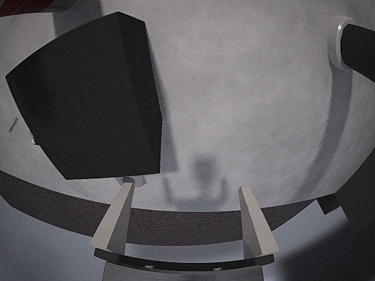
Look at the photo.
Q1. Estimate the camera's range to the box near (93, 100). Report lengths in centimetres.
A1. 7.7 centimeters

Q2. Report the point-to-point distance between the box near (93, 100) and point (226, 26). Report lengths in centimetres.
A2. 14.0 centimeters

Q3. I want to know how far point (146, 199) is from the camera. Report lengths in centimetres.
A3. 30.6 centimeters

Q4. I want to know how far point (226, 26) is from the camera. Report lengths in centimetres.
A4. 12.4 centimeters

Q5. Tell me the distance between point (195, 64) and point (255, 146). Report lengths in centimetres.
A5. 16.3 centimeters

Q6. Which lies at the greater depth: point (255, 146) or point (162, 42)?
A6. Point (255, 146)

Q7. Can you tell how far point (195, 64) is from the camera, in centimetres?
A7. 14.9 centimeters

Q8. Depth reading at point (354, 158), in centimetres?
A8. 36.2 centimeters

